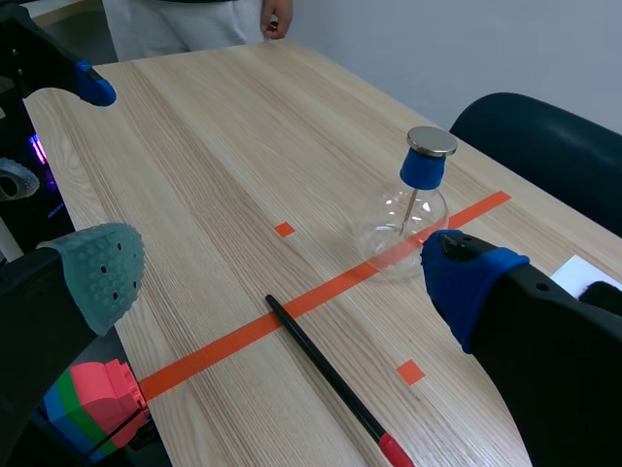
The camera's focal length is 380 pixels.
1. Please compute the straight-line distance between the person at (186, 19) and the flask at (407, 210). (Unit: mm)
790 millimetres.
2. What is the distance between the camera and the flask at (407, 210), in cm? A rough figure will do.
38 centimetres.
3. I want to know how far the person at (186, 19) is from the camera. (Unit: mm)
875 millimetres.
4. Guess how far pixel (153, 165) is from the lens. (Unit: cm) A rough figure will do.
53 centimetres.
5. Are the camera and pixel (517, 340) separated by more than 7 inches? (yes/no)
No.
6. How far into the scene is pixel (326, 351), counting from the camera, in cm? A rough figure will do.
36 centimetres.
